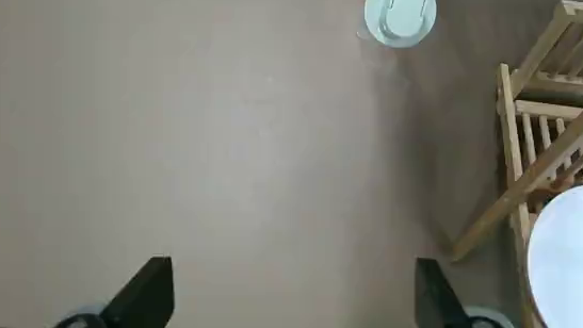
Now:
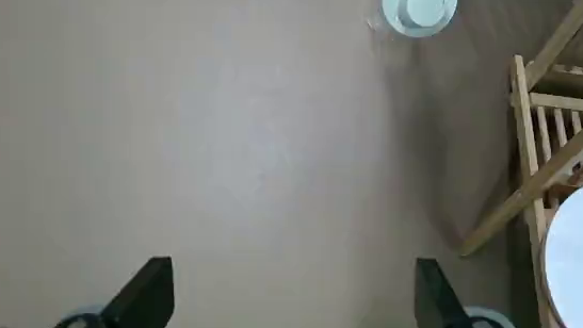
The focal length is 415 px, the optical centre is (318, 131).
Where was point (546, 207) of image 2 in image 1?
[530, 211]
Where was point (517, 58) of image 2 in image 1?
[503, 66]
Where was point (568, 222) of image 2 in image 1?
[551, 226]
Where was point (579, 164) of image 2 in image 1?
[562, 166]
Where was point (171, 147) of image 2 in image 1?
[167, 155]
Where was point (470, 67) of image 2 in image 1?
[458, 75]
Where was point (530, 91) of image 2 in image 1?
[515, 98]
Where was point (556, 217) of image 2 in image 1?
[539, 222]
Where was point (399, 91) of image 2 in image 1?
[388, 98]
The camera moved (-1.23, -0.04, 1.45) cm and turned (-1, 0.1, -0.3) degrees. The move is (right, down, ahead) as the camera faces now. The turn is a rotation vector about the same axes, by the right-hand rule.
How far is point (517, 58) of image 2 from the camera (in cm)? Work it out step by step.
In image 1: (503, 66)
Lens distortion: small
Corrected for the turn = (503, 66) rotated by (1, -0.1, 0.3) degrees = (503, 60)
Parallax in x = 503 - 517 = -14 px
Pixels from centre = 503 - 318 = 185 px
Depth = (focal length * move right - pixels from centre * move ahead) / parallax = (415 * (-1.23) - 185 * 1.45) / (-14) = (-510.45 - 268.25) / (-14) = -778.7 / (-14) = 55.6 cm
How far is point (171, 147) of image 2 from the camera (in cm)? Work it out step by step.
In image 1: (167, 155)
Lens distortion: small
Corrected for the turn = (167, 155) rotated by (1, -0.1, 0.3) degrees = (166, 147)
Parallax in x = 166 - 171 = -5 px, too small to triangulate
Depth by eye: about 60.5 cm
